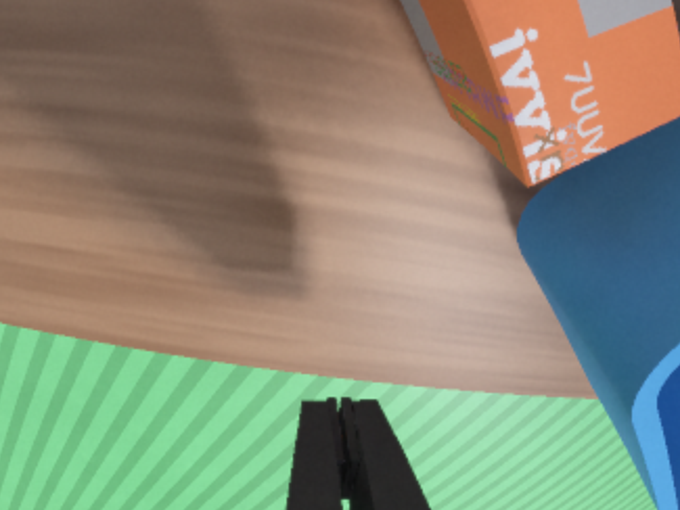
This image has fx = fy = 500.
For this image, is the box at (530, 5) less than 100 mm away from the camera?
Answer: yes
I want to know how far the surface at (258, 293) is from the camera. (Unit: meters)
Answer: about 0.14 m
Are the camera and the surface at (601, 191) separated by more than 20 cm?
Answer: no
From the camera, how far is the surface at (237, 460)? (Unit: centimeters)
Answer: about 18 cm
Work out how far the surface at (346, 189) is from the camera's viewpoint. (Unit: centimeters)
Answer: about 12 cm
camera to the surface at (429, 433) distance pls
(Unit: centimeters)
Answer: about 18 cm
